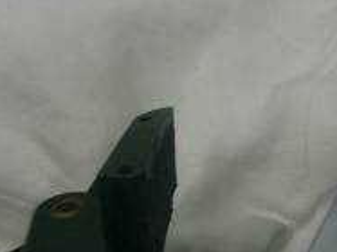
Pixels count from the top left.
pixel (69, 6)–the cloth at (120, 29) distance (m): 0.023
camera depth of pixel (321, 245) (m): 0.131
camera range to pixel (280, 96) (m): 0.140
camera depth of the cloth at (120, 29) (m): 0.148
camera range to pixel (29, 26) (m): 0.147
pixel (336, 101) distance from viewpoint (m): 0.139
